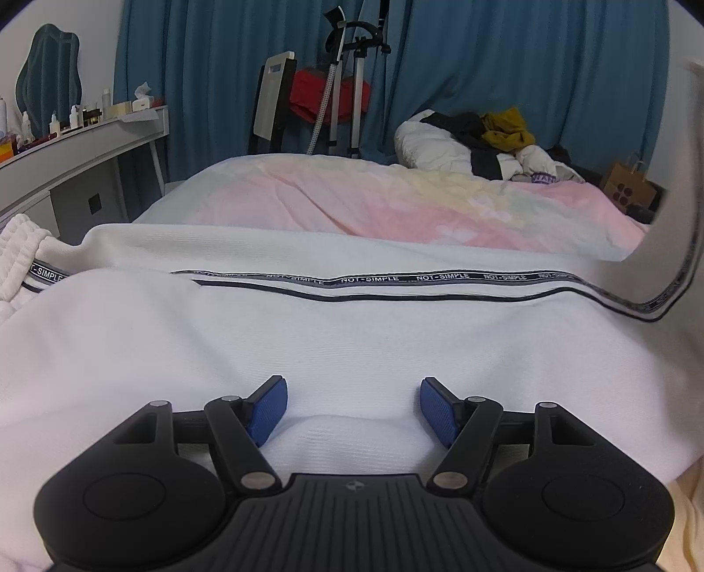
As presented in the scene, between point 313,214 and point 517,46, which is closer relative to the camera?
point 313,214

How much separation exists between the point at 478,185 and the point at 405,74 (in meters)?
1.069

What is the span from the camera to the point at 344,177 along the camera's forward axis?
49.1 centimetres

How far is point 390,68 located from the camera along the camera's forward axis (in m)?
1.225

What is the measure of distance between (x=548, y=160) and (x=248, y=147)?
1291 mm

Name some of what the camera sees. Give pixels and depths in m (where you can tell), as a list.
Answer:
- paper bag [629, 187]
- pink pastel cover [397, 198]: 0.466 m

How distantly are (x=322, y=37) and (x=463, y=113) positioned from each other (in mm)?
740

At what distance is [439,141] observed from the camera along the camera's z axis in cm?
112.0

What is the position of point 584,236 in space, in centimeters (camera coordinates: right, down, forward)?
(39.7, -12.0, 45.1)

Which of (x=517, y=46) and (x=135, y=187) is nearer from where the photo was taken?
(x=517, y=46)

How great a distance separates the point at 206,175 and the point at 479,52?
145.2cm

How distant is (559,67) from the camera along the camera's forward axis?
110.0 cm

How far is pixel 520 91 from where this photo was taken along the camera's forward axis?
1227 millimetres

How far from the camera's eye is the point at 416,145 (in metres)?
1.095

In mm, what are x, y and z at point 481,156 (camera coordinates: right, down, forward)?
(482, -554, 1060)

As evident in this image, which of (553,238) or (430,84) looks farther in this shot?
(430,84)

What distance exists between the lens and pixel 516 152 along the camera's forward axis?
1.057m

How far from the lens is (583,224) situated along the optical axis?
48.7 cm
